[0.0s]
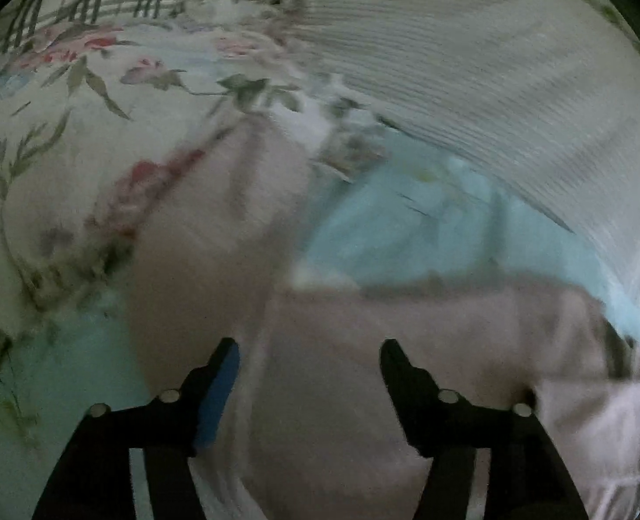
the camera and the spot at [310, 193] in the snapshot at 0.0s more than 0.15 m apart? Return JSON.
{"value": true}
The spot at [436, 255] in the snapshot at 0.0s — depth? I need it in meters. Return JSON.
{"value_m": 0.224}
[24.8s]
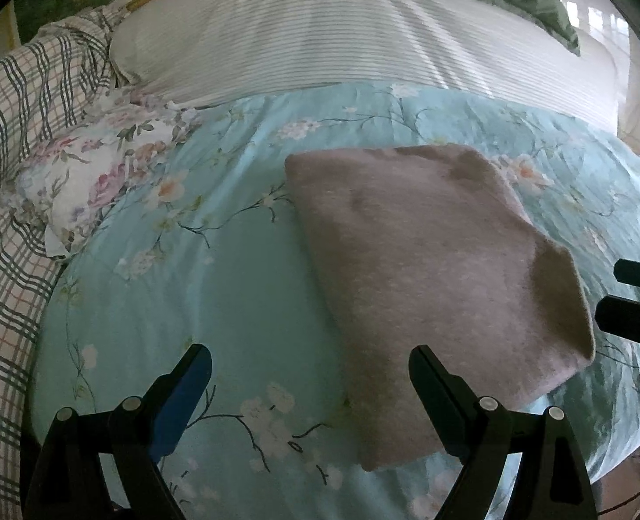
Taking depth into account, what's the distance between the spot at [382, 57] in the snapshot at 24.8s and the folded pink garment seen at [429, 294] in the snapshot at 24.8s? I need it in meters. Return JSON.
{"value_m": 0.510}
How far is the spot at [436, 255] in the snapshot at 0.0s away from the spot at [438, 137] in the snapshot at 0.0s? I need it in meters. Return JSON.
{"value_m": 0.197}
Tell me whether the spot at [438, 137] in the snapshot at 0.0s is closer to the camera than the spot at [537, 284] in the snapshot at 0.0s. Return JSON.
{"value": false}
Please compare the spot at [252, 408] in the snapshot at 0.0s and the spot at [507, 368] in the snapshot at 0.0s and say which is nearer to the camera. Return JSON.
{"value": "spot at [252, 408] in the snapshot at 0.0s"}
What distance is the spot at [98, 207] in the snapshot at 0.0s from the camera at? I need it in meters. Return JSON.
{"value_m": 0.153}
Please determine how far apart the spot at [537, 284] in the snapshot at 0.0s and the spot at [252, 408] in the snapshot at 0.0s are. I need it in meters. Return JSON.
{"value_m": 0.294}
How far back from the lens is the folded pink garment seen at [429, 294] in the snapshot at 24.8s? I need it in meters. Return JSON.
{"value_m": 0.183}
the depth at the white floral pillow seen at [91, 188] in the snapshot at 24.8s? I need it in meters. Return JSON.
{"value_m": 0.357}
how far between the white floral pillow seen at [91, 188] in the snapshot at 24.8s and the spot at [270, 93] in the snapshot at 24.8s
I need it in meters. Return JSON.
{"value_m": 0.417}
